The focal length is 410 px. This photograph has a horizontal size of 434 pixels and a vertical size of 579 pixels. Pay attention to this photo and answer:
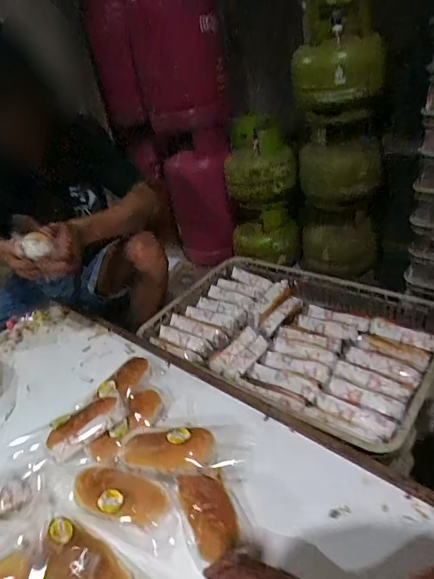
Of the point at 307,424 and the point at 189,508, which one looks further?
the point at 307,424

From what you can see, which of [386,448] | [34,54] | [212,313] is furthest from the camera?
[212,313]

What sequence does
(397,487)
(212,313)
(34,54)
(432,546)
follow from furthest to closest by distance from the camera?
1. (212,313)
2. (34,54)
3. (397,487)
4. (432,546)

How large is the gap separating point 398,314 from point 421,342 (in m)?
0.142

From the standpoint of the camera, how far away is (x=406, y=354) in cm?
84.0

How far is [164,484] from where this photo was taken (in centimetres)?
59.5

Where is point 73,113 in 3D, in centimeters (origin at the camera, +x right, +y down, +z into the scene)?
(-31.5, -38.5, 90.7)

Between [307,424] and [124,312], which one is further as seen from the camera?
[124,312]

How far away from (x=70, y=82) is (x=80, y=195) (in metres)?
0.341

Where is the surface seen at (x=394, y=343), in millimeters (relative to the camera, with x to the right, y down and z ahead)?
(382, 116, 890)

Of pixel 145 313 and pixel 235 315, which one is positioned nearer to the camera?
pixel 235 315

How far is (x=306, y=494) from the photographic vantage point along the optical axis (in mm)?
585

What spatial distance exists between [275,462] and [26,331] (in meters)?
0.732

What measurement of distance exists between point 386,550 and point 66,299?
3.163 ft

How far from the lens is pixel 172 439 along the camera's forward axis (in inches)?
22.86

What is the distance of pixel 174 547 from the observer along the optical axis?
538 millimetres

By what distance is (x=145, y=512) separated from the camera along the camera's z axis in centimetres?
57.4

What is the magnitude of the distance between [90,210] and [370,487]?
37.78 inches

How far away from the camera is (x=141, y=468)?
60.5 cm

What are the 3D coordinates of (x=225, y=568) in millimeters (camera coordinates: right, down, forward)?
(9, 318, 471)

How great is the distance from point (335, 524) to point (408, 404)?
0.283 m

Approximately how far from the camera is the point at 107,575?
1.670 ft

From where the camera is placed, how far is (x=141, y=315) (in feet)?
4.024
